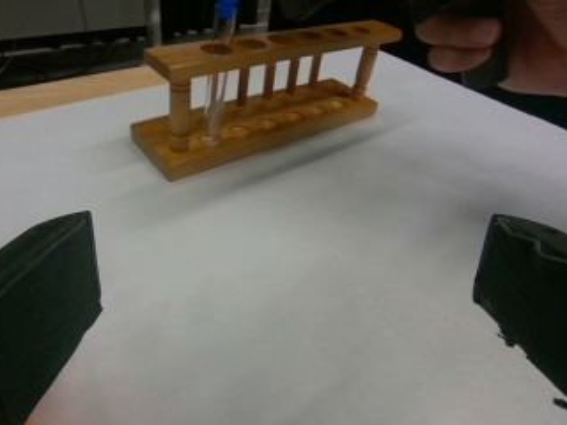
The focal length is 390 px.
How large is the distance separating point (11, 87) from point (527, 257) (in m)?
1.97

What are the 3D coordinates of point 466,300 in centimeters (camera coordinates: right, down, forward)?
(11.0, 5.3, 24.3)

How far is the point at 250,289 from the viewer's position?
0.720ft

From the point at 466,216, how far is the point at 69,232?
0.30m

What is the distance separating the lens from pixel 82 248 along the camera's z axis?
0.07 meters

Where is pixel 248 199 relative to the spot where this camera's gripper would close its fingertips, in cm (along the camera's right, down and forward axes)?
(-2.5, -1.7, 16.6)

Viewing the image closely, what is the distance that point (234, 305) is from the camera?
209 millimetres

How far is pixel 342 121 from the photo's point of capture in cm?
38.2

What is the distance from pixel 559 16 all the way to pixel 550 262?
223 mm

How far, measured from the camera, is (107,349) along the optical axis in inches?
6.99

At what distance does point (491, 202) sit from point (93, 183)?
31.1 cm

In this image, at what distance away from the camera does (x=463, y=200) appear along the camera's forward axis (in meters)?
0.32

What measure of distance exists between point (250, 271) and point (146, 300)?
6.2 centimetres

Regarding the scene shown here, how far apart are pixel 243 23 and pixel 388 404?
2750 millimetres

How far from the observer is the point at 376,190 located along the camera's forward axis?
0.31 metres

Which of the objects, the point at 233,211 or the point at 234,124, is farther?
the point at 234,124

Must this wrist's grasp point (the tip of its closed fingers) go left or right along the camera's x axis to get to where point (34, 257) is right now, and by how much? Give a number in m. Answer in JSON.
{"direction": "left", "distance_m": 0.042}

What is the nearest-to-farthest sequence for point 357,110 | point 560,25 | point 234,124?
point 560,25 < point 234,124 < point 357,110

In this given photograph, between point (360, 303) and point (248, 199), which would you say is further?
point (248, 199)

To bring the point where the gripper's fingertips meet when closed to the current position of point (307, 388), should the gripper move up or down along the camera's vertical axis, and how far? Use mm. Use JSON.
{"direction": "down", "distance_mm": 76}

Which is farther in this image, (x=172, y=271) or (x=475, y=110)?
(x=475, y=110)

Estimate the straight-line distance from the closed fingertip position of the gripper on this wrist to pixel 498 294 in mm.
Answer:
55

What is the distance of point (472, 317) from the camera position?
233 millimetres

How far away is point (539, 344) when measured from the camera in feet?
0.24

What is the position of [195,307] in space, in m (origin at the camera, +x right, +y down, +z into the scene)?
(-0.048, 0.051, 0.204)

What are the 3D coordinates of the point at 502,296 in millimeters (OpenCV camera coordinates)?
(44, 17, 82)

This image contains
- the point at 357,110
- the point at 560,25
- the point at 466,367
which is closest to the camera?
the point at 466,367
